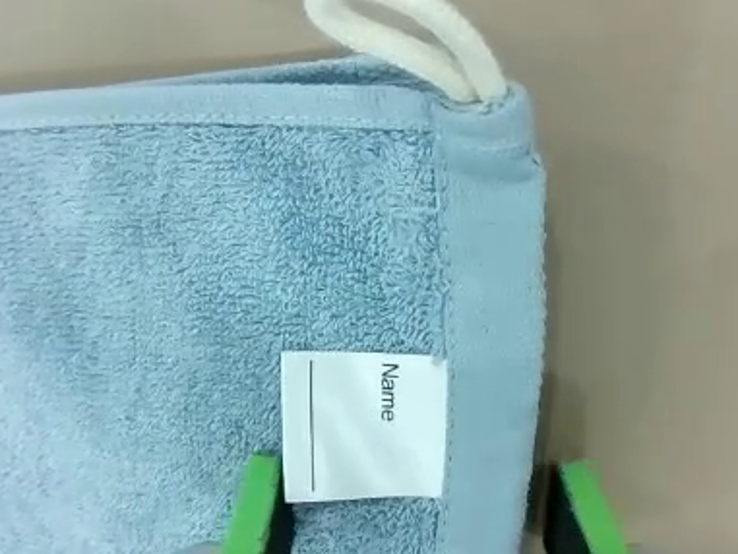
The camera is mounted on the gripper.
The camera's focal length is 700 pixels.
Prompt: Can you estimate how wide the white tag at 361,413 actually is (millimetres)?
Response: 33 millimetres

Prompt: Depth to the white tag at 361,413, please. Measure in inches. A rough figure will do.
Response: 5 inches

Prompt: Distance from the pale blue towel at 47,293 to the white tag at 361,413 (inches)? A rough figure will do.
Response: 3 inches

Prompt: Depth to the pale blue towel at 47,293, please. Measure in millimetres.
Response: 147 millimetres

